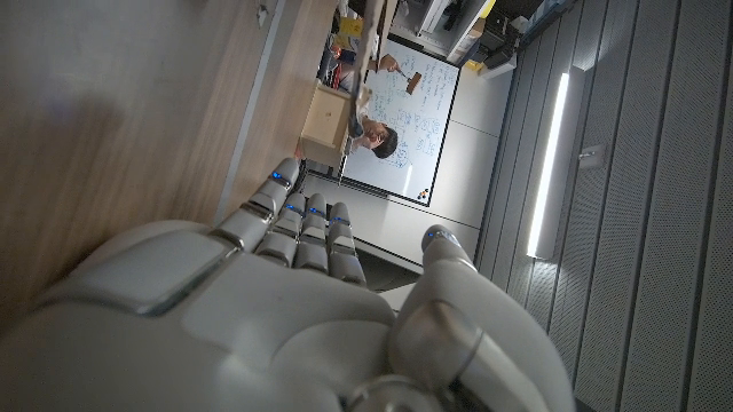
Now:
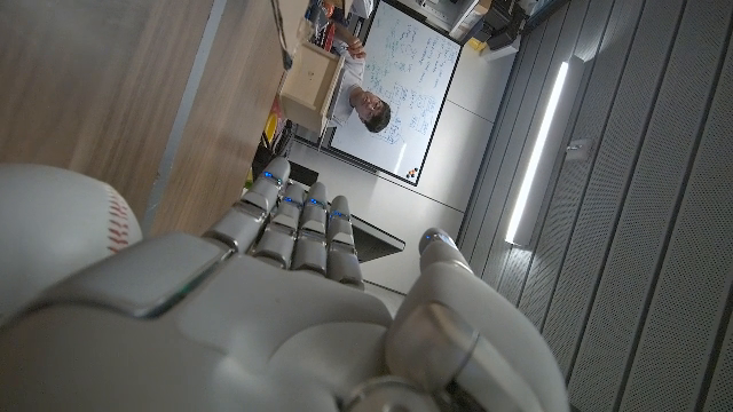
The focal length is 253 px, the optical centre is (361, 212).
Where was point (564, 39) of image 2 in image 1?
[560, 52]
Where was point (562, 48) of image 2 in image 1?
[560, 60]
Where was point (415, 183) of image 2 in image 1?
[427, 204]
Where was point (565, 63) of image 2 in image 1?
[565, 74]
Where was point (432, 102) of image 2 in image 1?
[436, 124]
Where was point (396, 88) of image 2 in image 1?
[400, 114]
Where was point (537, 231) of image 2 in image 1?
[560, 243]
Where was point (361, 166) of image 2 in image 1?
[372, 192]
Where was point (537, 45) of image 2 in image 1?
[534, 60]
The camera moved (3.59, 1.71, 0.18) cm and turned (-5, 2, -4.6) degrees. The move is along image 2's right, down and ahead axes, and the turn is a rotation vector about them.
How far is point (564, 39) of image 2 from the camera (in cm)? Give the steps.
In image 1: (560, 52)
Lens distortion: small, but non-square pixels can throw off triangulation
Depth ~ 194.1 cm
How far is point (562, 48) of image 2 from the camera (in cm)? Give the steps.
In image 1: (560, 60)
Lens distortion: small, but non-square pixels can throw off triangulation
Depth ~ 192.7 cm
